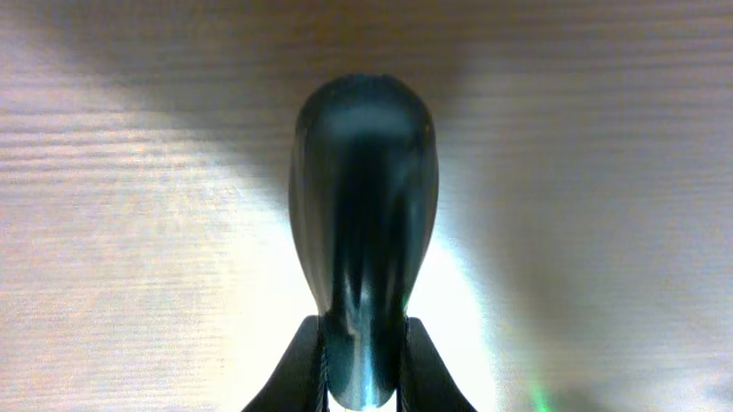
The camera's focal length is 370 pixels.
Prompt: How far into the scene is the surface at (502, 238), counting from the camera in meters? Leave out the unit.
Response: 0.113

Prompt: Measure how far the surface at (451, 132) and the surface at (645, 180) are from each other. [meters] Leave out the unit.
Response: 0.059

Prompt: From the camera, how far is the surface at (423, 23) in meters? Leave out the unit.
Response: 0.072

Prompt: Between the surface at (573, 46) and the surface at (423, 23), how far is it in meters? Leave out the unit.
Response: 0.032

